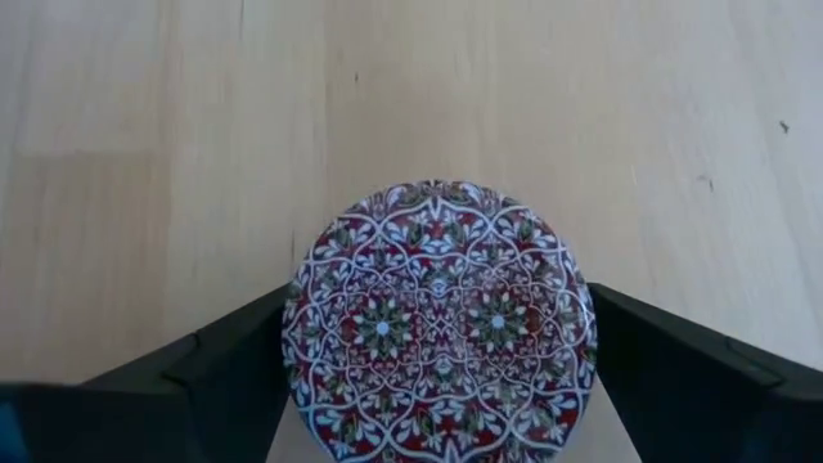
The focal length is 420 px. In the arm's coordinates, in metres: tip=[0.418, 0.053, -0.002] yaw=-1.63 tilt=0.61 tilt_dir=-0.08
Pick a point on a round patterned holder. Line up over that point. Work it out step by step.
Round patterned holder: at (439, 320)
Where the gripper would land: (450, 300)
Offset right in the image ≈ -0.005 m
Offset up in the image ≈ -0.006 m
Image right, in the arm's axes = (cos(yaw), sin(yaw)) = (cos(-1.63), sin(-1.63)) = (-0.059, -0.998)
Image up, in the arm's axes = (-sin(yaw), cos(yaw)) = (0.998, -0.059)
Move = offset right × image right + offset up × image up = -0.005 × (-0.059, -0.998) + (-0.006) × (0.998, -0.059) = (-0.006, 0.005) m
Target = tip + move = (0.418, 0.053) + (-0.006, 0.005) = (0.412, 0.058) m
Distance to move = √((-0.006)² + 0.005²) = 0.008 m
Lined up already (within 0.02 m)? 0.008 < 0.02, so yes
